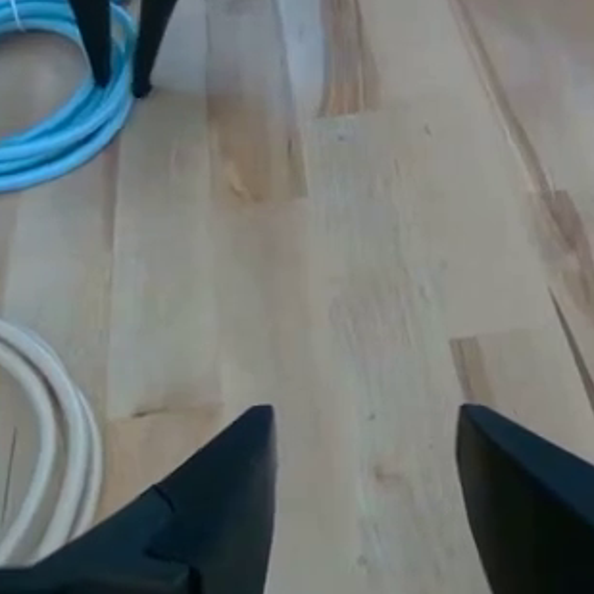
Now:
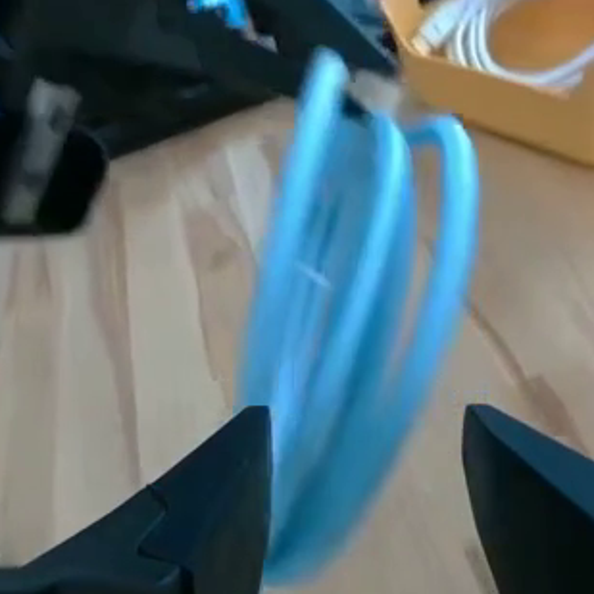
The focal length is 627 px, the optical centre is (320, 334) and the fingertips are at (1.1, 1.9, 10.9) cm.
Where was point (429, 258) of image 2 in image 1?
[474, 51]
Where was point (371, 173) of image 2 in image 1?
out of view
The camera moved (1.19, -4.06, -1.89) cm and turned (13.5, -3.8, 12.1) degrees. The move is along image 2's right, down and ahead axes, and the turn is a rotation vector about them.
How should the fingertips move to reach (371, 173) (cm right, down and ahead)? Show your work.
In image 1: out of view, so can't triangulate
Depth ≈ 12.3 cm
Right of the camera = (x − centre x) × depth ÷ focal length = (371 − 320) × 12.3 ÷ 627 = 1.0 cm
Down from the camera = (y − centre y) × depth ÷ focal length = (173 − 334) × 12.3 ÷ 627 = -3.2 cm
Offset = (right, down, depth) − fingertips = (1.0, -3.2, 12.3) − (1.1, 1.9, 10.9) = (-0.1, -5.1, 1.4) cm
Would closing now pinch that exact spot? no
